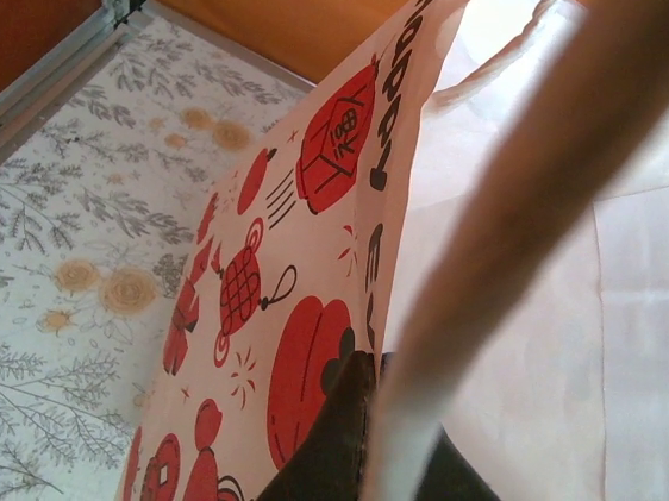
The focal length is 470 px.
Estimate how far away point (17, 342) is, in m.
0.340
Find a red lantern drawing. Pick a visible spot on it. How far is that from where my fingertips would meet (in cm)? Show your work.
Where the fingertips would meet: pixel (374, 373), depth ≈ 9.6 cm
Red lantern drawing: pixel (337, 129), depth ≈ 11.2 cm
Ahead = object depth − fingertip depth = 11.2 − 9.6 = 1.6 cm
Right of the fingertips ≈ -0.9 cm
Down from the fingertips ≈ -5.3 cm
Straight-line distance = √(ahead² + right² + down²) = √(1.6² + (-0.9)² + (-5.3)²) = 5.6 cm
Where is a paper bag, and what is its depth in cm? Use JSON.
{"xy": [285, 298], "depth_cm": 10.7}
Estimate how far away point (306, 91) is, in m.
0.589
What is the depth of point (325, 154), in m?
0.113
